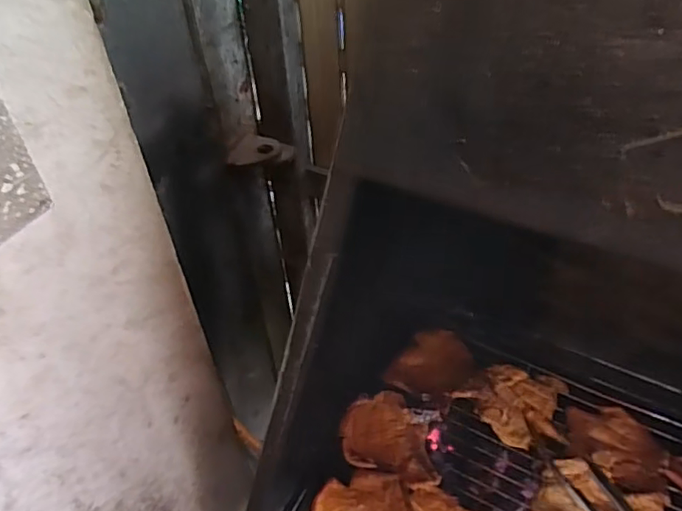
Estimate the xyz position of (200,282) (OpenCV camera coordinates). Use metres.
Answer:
(-0.197, 0.038, 0.778)

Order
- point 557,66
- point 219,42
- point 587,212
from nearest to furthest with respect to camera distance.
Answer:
point 557,66, point 587,212, point 219,42

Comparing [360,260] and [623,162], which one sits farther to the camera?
[360,260]

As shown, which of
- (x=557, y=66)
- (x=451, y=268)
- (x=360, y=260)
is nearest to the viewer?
(x=557, y=66)

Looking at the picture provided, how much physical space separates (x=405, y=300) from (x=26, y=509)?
20.20 inches

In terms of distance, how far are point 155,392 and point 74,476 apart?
0.093 meters

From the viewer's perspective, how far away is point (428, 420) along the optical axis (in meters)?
0.698

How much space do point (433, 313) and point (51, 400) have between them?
52.9cm

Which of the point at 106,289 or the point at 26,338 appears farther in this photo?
the point at 106,289

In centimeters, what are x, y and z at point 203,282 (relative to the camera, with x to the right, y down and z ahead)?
(-19.5, 3.8, 78.9)

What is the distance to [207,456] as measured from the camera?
64.4 centimetres

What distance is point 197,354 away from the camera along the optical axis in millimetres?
545

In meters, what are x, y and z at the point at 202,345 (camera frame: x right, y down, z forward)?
(-0.136, 0.089, 0.547)

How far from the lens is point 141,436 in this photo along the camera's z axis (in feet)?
1.649

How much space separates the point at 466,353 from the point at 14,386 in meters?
0.568

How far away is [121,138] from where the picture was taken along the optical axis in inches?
14.28

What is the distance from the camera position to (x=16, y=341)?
1.123 feet

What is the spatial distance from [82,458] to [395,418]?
1.263ft

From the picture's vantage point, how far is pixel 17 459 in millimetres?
372

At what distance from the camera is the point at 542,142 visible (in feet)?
0.665

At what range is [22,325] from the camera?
34.3 centimetres

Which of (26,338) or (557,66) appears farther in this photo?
(26,338)

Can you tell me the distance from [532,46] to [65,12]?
0.803ft
